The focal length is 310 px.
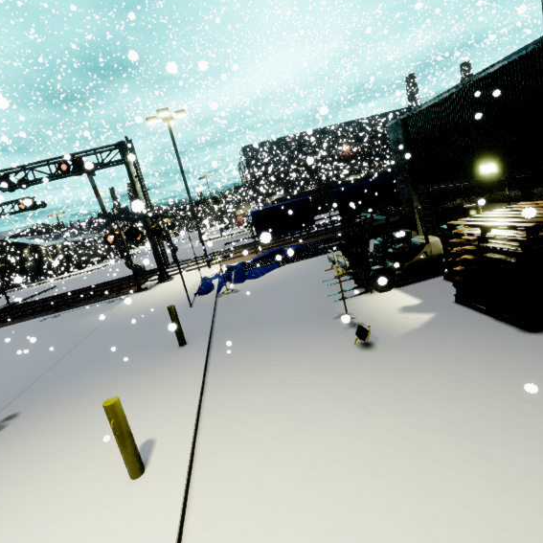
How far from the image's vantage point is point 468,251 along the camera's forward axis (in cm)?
665

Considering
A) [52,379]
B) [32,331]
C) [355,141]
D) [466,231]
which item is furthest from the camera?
[355,141]

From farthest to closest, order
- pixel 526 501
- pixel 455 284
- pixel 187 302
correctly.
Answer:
pixel 187 302 > pixel 455 284 > pixel 526 501

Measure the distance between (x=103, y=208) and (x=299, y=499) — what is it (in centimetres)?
1797

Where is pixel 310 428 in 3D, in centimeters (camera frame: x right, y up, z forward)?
(57, -231, 462)

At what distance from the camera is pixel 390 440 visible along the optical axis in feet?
13.5

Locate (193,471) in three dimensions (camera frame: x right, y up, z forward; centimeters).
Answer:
(-109, -278, 435)

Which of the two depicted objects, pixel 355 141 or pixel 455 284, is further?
pixel 355 141

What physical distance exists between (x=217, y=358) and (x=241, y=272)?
8.23 meters

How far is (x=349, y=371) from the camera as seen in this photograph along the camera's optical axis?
578 cm

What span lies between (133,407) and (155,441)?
1.40m

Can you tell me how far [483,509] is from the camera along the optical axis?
310 cm

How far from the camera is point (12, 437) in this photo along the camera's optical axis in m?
6.03

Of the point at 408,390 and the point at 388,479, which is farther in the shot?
the point at 408,390

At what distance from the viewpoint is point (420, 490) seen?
134 inches

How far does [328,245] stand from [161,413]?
45.1 feet

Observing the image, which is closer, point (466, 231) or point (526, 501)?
point (526, 501)

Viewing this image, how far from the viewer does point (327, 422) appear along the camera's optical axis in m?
4.66

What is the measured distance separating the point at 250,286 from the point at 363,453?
10.00 metres

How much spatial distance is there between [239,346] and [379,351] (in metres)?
3.47

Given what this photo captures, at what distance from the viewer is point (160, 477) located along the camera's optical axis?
4203 millimetres

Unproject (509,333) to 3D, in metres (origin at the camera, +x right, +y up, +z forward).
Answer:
(4.33, -1.13, 5.76)

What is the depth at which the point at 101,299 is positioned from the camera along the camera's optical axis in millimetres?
20185
